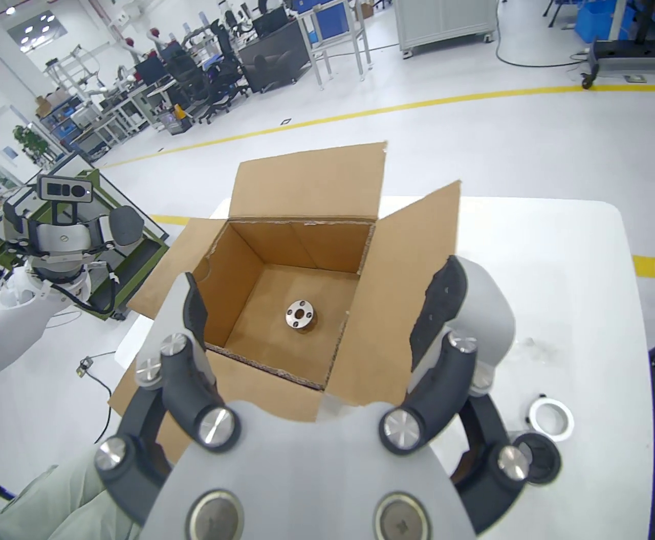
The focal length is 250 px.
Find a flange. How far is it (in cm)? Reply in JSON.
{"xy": [300, 313], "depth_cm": 47.1}
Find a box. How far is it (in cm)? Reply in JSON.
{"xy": [285, 246], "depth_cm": 50.2}
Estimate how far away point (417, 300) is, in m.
0.200
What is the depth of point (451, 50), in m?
2.479
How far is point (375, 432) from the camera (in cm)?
5.7
